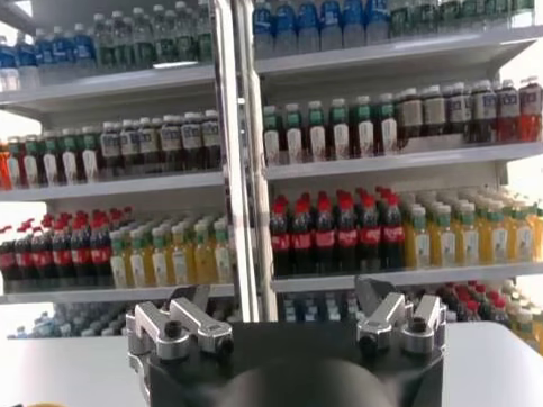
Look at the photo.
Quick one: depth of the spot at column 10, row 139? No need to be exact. Roughly 132 cm
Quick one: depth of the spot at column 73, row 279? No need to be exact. Roughly 129 cm
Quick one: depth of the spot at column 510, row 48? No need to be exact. Roughly 122 cm
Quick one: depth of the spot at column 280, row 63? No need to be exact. Roughly 119 cm
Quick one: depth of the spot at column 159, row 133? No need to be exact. Roughly 125 cm
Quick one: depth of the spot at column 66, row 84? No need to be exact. Roughly 126 cm
